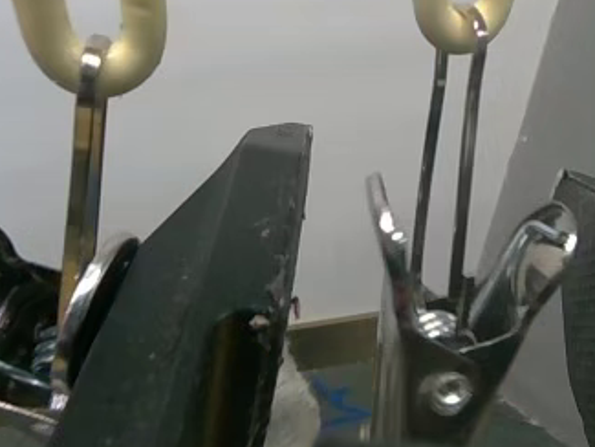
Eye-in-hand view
measured depth of the spot at column 213, row 237 ... 78 mm
the spot at column 229, row 365 distance from viewpoint ... 71 mm
the spot at column 288, row 187 distance to camera ... 87 mm
the spot at column 306, row 446 distance from the spot at column 85, row 206 ... 64 mm
distance camera to the spot at column 306, row 446 ... 69 mm
